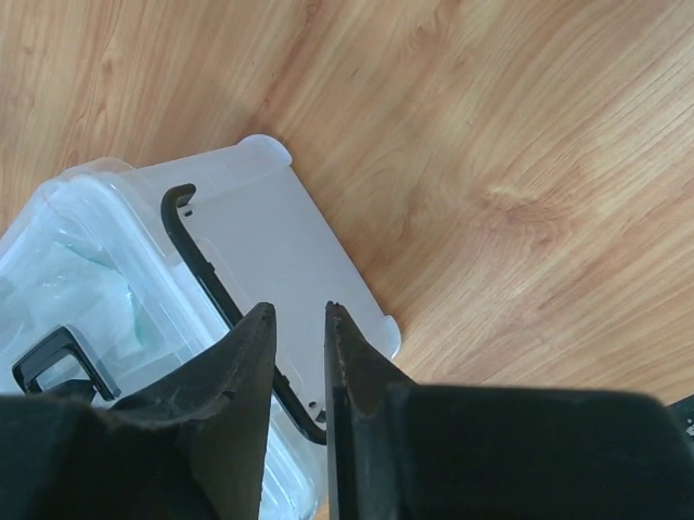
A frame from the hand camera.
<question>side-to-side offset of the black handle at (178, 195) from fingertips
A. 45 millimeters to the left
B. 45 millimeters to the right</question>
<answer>A</answer>
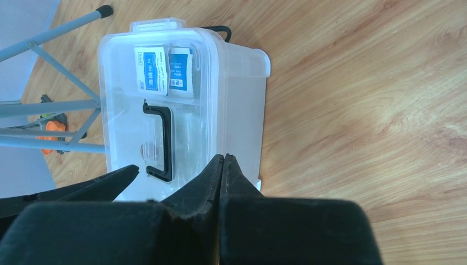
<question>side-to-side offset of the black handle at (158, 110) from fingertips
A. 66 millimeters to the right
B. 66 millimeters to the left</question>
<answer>B</answer>
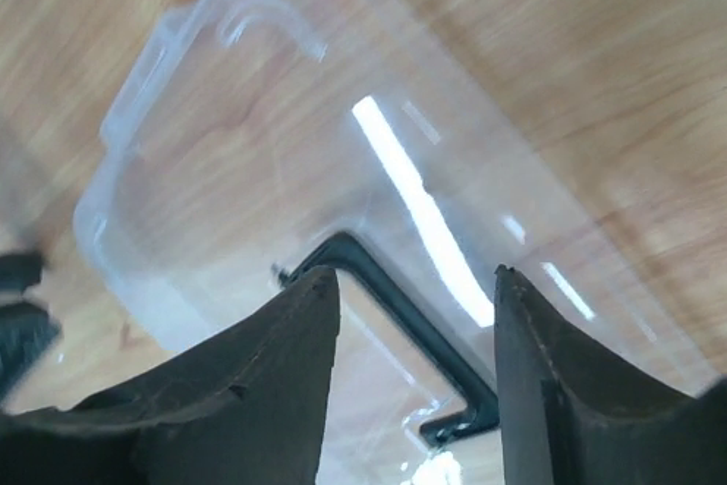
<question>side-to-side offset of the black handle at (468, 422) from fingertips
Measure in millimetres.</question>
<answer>17 millimeters to the right</answer>
